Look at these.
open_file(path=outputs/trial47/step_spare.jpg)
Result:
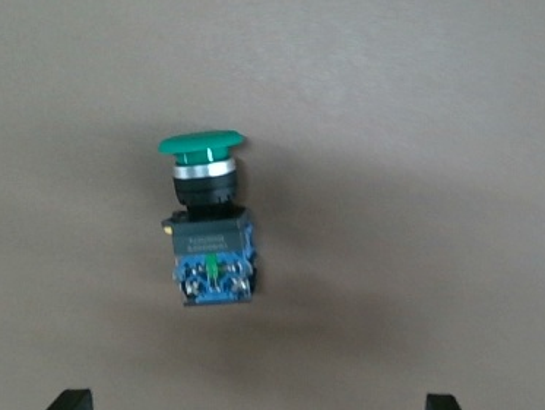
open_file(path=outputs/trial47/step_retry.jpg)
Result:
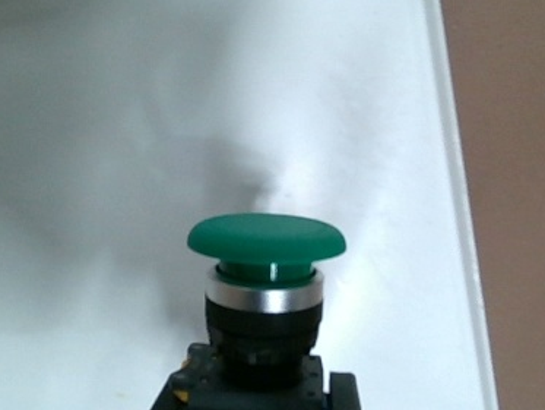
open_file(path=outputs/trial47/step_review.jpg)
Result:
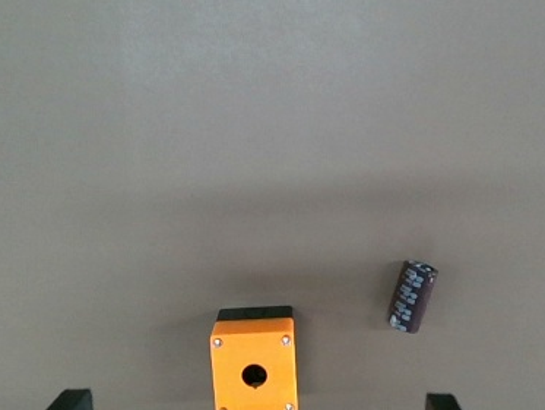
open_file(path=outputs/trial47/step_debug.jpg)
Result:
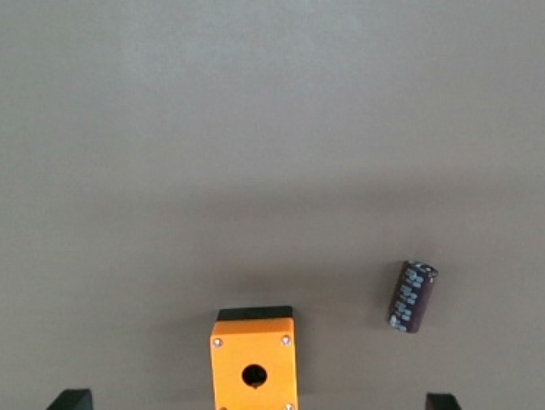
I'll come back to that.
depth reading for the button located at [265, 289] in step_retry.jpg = 14.4 cm.
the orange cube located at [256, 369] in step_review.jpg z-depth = 50.9 cm.
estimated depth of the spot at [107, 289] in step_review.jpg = 54.3 cm.
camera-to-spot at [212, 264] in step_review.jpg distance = 53.7 cm.
